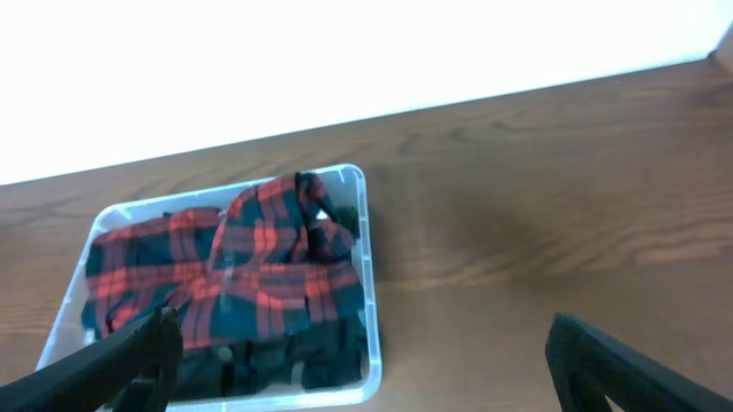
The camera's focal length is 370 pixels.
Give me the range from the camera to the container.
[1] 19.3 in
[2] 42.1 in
[1]
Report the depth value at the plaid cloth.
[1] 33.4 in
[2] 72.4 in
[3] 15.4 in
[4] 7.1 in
[3]
